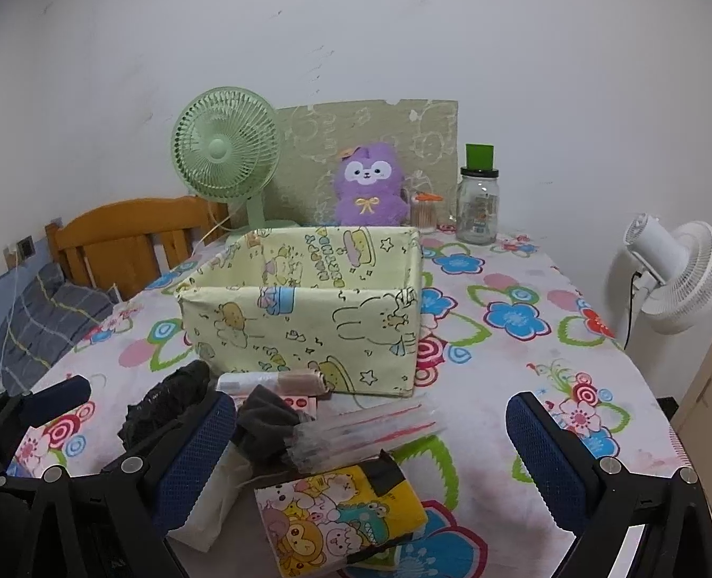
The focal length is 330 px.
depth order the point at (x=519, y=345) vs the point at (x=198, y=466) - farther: point at (x=519, y=345)
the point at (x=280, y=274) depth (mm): 388
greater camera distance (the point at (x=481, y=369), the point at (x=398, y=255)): point at (x=398, y=255)
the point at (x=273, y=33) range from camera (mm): 569
